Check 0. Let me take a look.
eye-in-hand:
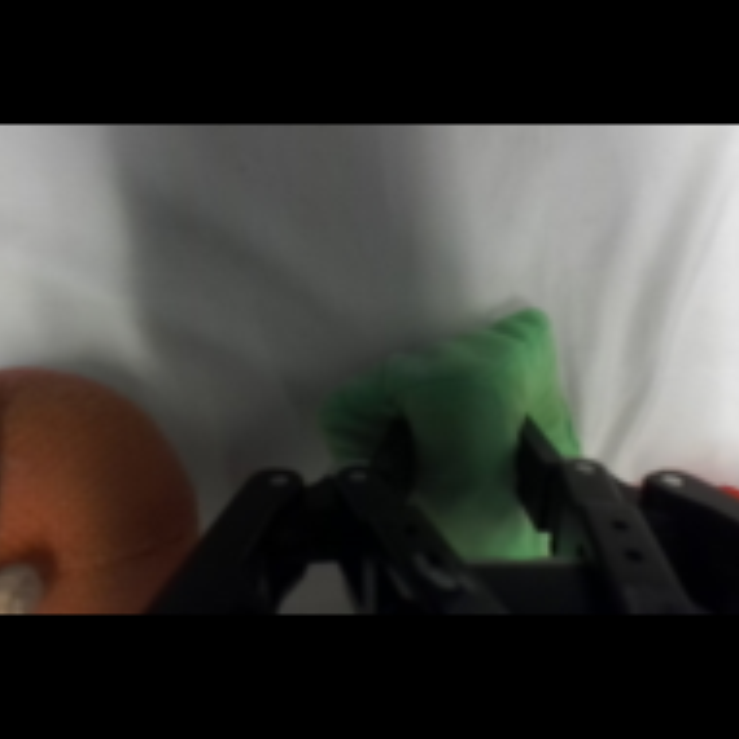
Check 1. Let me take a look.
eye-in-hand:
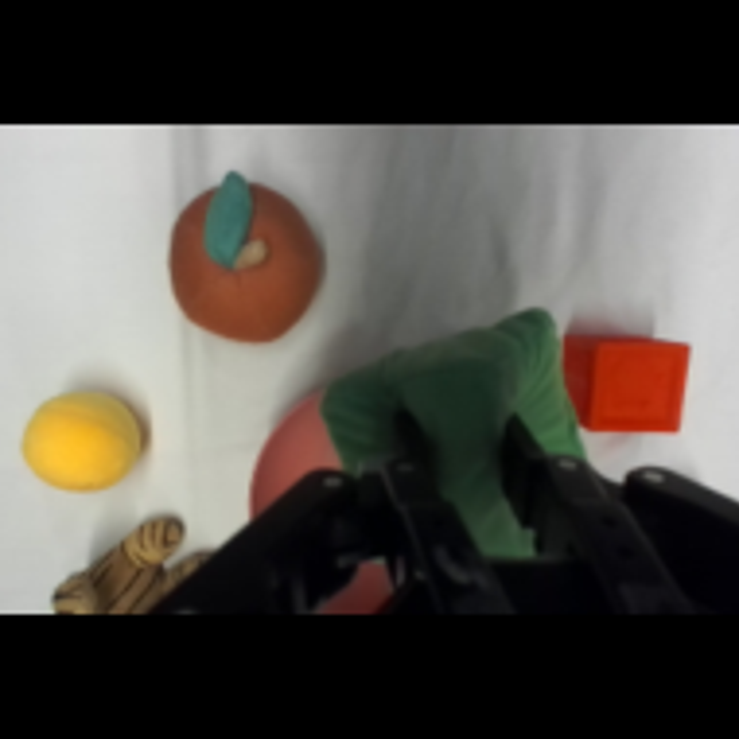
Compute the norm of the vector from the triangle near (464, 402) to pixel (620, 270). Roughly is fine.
0.24m
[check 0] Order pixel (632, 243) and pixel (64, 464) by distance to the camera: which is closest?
pixel (64, 464)
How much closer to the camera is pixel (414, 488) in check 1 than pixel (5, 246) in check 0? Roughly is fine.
0.05m
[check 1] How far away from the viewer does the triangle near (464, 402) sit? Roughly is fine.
0.15m
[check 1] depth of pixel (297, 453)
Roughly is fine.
0.32m
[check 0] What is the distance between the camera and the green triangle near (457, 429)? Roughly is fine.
0.14m
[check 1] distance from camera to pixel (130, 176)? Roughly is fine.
0.32m
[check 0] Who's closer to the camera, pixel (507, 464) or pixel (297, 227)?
pixel (507, 464)
